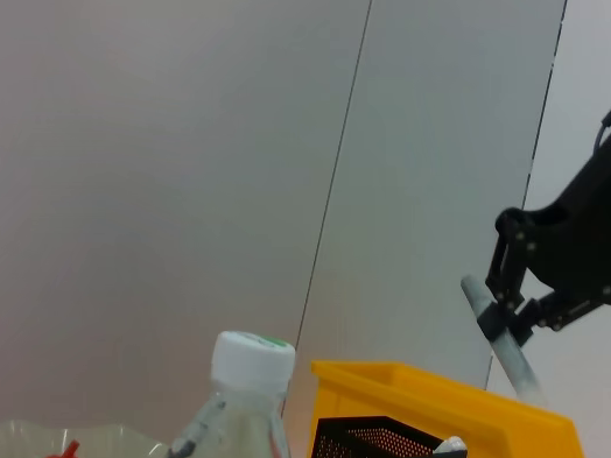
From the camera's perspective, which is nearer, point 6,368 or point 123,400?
point 6,368

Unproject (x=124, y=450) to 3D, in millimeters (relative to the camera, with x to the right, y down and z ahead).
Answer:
(-129, 158, 512)

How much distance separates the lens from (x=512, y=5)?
88.4cm

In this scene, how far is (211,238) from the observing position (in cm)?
58.8

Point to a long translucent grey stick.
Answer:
(515,354)

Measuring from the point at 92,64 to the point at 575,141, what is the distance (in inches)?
27.16

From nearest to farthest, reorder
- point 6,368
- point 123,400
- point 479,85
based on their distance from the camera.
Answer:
point 6,368 → point 123,400 → point 479,85

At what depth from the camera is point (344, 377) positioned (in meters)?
0.593

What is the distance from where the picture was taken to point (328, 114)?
2.193ft

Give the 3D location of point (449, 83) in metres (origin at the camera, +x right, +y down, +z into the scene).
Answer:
(0.165, -0.167, 0.809)

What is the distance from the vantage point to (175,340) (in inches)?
22.77

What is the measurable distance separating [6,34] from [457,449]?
1.263ft

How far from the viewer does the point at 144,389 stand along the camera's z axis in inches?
22.20

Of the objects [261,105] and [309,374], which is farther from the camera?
[309,374]

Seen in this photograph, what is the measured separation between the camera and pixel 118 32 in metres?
0.501

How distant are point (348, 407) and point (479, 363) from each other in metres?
0.427

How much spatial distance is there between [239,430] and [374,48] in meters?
0.515

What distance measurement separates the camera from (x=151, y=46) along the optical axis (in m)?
0.521
